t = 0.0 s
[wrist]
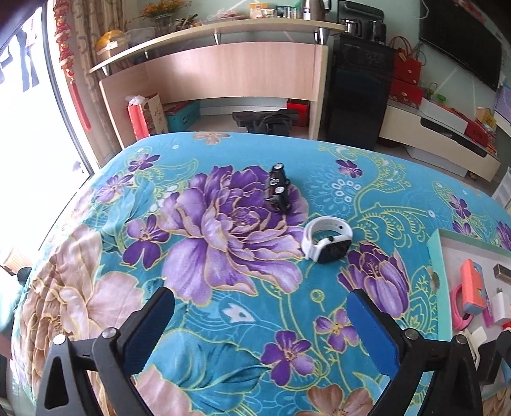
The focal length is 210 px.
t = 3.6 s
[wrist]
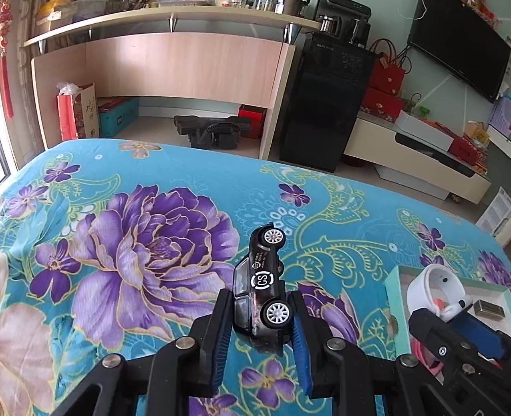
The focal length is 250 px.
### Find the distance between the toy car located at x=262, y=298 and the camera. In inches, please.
About 4.0 inches

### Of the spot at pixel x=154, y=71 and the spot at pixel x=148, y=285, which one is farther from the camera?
The spot at pixel x=154, y=71

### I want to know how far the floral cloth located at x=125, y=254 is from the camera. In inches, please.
About 8.9 inches

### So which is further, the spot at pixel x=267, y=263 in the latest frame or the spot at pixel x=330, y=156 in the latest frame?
The spot at pixel x=330, y=156 in the latest frame

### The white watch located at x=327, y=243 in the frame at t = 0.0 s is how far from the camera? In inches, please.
About 7.3 inches

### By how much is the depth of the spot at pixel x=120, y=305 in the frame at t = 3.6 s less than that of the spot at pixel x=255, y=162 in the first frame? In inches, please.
5.7 inches

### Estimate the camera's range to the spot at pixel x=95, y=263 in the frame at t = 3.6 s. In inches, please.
About 8.1 inches

